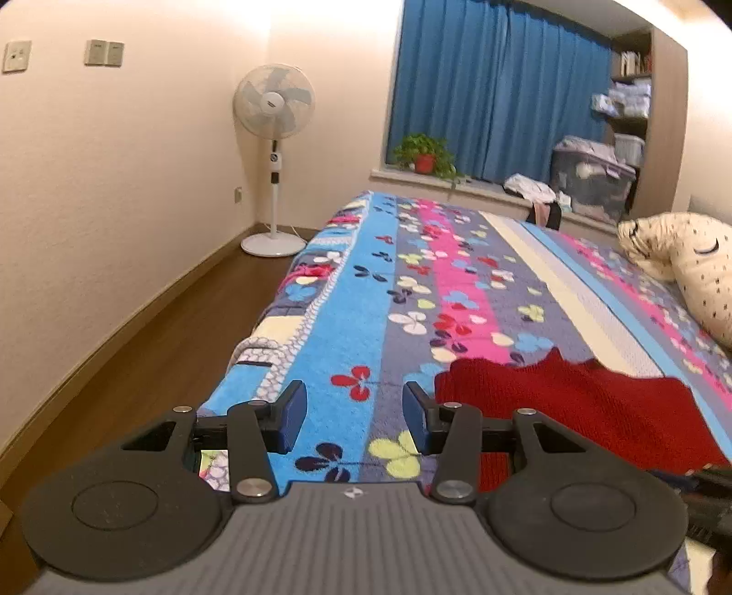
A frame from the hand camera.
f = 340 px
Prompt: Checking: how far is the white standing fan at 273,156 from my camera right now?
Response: 1.80 metres

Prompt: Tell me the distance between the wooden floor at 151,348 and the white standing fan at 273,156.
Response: 1.27 metres

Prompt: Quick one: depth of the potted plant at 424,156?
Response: 2.09 metres

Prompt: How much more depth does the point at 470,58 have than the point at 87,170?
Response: 1.29 metres

